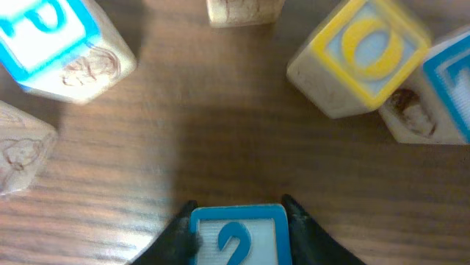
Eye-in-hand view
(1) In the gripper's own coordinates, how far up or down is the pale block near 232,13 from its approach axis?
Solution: 7.4 centimetres up
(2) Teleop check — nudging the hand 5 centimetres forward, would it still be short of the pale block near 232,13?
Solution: no
